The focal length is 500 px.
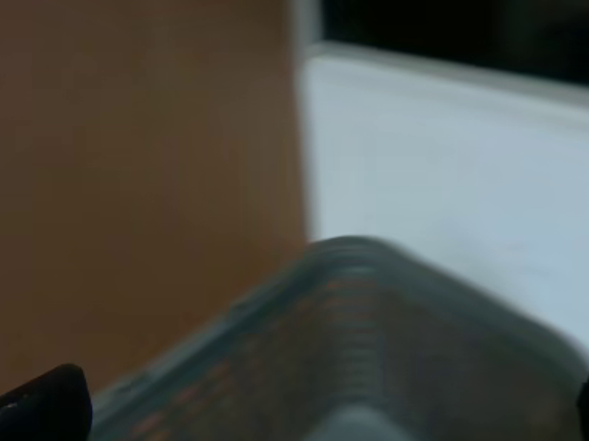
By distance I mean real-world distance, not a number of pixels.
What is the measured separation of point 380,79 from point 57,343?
522mm

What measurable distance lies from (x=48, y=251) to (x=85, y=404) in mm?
524

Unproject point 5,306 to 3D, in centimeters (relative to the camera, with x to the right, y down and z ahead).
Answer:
(-31.2, 9.3, 56.1)

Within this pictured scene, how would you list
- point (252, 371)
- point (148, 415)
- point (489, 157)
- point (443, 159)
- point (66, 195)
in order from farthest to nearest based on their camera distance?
point (443, 159) > point (489, 157) > point (66, 195) > point (252, 371) > point (148, 415)

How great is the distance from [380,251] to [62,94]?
1.199 ft

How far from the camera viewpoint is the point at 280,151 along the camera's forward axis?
2.518 ft

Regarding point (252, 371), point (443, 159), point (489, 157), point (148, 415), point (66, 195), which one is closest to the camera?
point (148, 415)

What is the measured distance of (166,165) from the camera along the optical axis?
640 millimetres

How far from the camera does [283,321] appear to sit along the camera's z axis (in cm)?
51.7

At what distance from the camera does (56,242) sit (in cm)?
57.5

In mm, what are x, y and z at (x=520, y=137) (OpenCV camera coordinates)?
(268, -98, 571)

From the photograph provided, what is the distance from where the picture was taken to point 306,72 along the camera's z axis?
0.740 metres

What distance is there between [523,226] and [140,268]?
1.634ft

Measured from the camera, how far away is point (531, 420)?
419mm

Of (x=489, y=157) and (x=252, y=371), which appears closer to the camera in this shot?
(x=252, y=371)

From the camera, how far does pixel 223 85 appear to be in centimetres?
66.0

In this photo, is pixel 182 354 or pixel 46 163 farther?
pixel 46 163

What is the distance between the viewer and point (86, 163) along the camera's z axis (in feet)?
1.866

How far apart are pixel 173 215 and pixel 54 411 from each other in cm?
59.3

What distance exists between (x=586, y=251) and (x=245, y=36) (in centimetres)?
50.9

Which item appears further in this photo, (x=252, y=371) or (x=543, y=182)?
(x=543, y=182)

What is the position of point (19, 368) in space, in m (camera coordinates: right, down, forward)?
(-0.315, 0.169, 0.593)

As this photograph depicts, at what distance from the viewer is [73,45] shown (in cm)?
51.9
